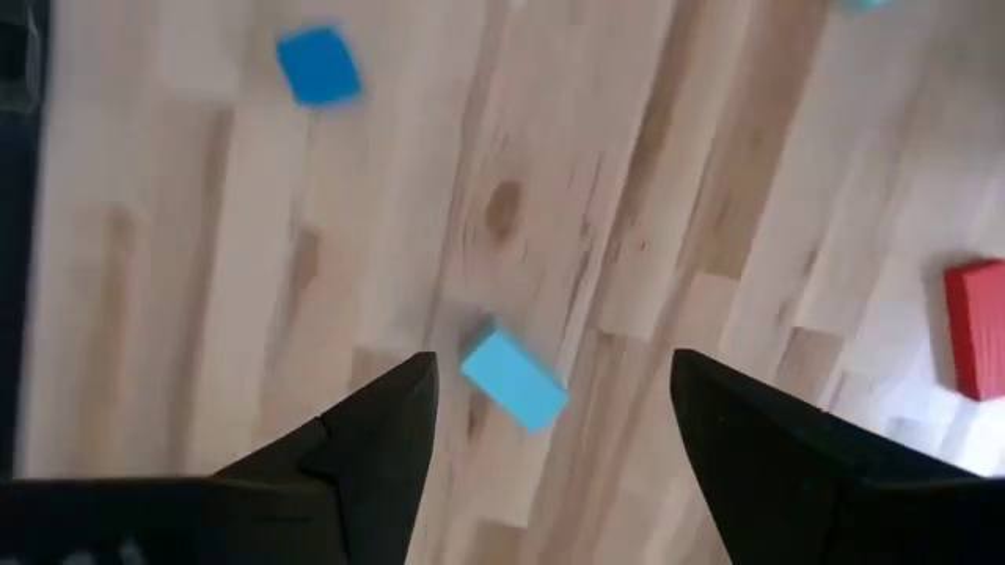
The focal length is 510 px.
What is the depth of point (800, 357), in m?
0.330
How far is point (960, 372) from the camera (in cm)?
33.5
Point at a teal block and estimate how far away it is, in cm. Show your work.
Pixel: (514, 379)
Endpoints: (492, 400), (533, 354)
Span in pixels = sqrt((533 - 492)^2 + (400 - 354)^2) = 62 px
Physical span ≈ 3.5 cm
Distance = focal length * physical span / span in pixels = 510 * 3.5 / 62 = 28.8 cm
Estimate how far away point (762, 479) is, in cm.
7.4
